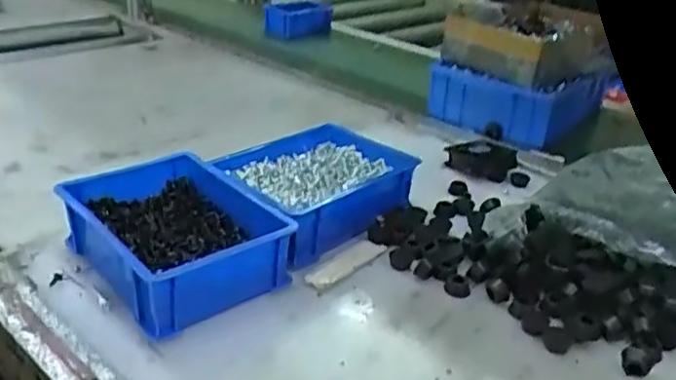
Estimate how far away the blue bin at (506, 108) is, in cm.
102.6
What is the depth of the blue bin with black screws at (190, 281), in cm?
60.5
